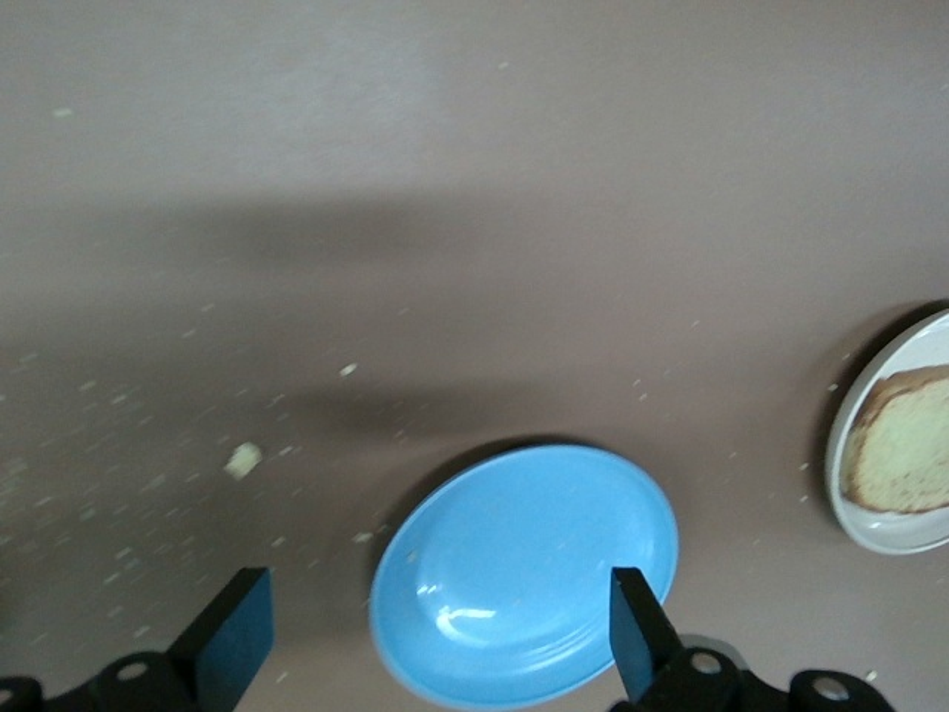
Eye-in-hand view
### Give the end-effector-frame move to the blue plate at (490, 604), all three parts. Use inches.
I'd say 0.7 inches right, 4.5 inches down and 8.0 inches forward.

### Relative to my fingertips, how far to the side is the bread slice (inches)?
12.4 inches right.

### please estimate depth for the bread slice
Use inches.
The depth is 16.5 inches.

